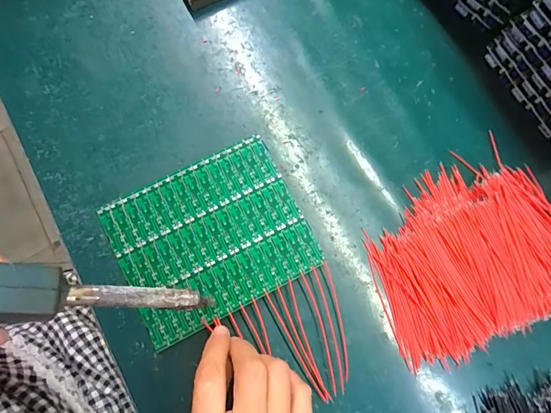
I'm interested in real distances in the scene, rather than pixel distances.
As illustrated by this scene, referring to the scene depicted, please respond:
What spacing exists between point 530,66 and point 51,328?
489 millimetres

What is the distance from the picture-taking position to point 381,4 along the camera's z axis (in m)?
0.358

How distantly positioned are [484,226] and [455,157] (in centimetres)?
6.9

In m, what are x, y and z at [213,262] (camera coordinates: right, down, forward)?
(-0.050, 0.045, 0.292)

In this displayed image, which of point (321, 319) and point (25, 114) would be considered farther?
point (25, 114)

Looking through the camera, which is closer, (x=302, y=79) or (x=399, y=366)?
(x=399, y=366)

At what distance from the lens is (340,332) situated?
294 millimetres

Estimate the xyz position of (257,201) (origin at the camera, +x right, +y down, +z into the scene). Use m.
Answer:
(-0.015, -0.004, 0.304)

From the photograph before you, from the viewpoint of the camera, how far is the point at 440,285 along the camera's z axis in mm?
288

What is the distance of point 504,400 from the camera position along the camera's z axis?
10.89 inches

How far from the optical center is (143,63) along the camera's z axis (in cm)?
34.3

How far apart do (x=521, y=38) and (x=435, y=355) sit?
0.268 metres

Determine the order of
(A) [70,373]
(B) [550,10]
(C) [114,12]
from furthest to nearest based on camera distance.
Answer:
(C) [114,12] → (A) [70,373] → (B) [550,10]

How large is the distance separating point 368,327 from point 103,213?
0.238 metres

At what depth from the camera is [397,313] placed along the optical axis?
295 mm

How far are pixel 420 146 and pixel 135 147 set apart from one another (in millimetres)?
258

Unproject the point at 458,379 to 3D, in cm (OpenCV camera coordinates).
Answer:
(14.4, 13.6, 28.4)

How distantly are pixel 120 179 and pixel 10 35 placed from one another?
187mm

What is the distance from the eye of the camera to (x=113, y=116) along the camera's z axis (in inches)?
13.03

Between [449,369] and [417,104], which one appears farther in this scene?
[417,104]

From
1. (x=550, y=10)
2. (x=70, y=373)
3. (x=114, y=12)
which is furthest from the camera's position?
(x=114, y=12)

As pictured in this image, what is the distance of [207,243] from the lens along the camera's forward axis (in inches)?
11.61

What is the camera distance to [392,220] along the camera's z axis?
12.29 inches
